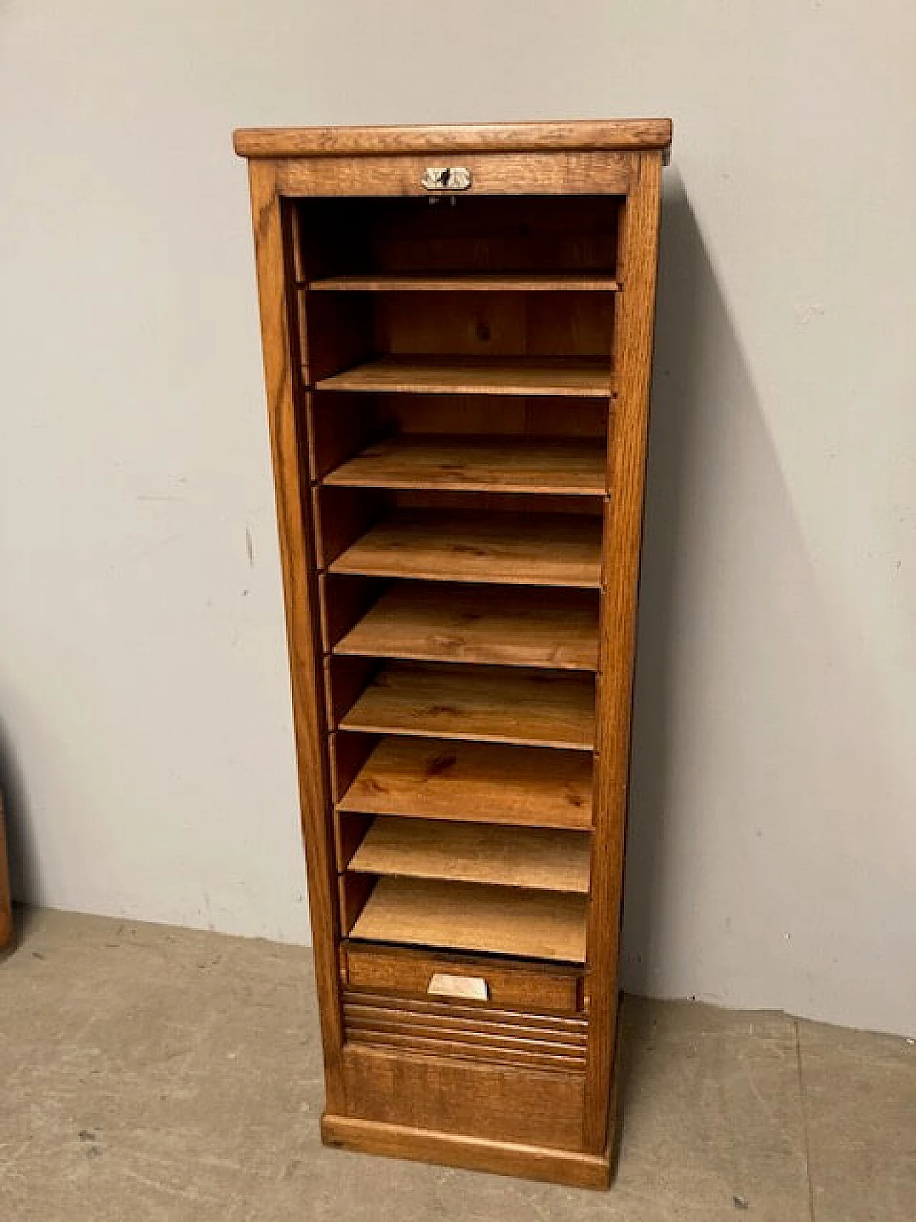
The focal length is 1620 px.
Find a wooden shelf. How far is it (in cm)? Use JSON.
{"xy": [469, 283], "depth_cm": 184.8}
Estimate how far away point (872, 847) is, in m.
2.42
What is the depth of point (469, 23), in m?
2.12
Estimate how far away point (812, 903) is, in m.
2.47
